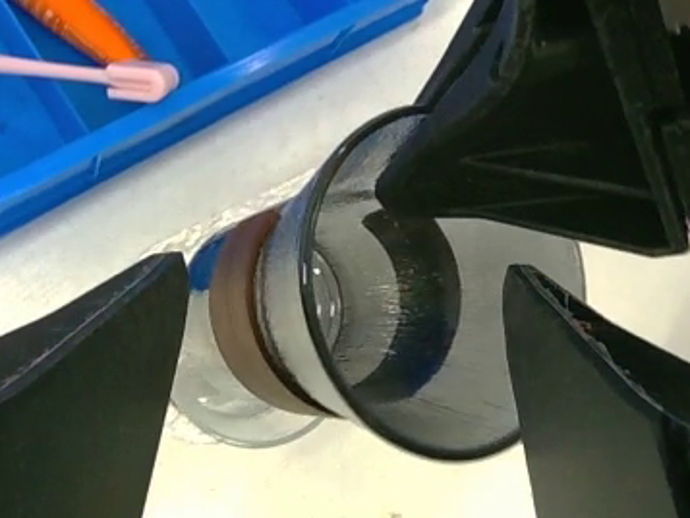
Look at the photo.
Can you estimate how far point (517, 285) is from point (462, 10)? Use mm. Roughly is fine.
~432 millimetres
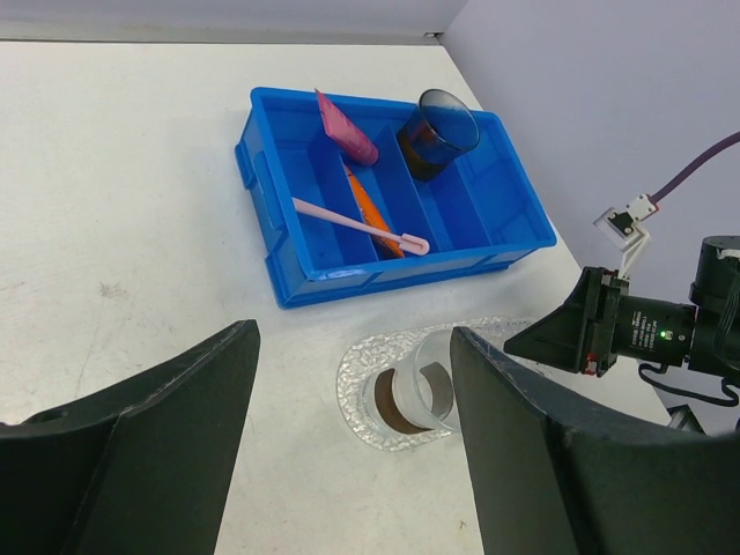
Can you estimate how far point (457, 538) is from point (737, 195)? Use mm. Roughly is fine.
~544 millimetres
